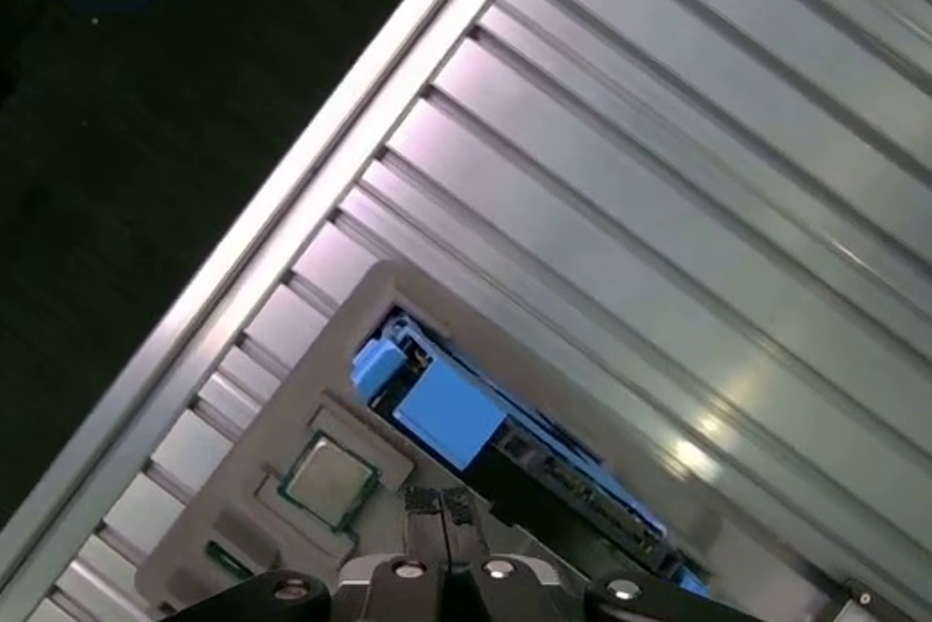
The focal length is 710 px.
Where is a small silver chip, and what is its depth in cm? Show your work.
Position in the image: (328, 481)
Edges: (297, 460), (361, 503)
Apparent span = √((361 - 297)² + (503 - 460)²) = 77 px
Actual span ≈ 3.7 cm
Distance from the camera = focal length · actual span / apparent span = 710 · 3.7 / 77 = 34.1 cm
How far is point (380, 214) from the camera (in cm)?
36.4
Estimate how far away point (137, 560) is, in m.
0.356
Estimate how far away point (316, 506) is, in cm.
33.6
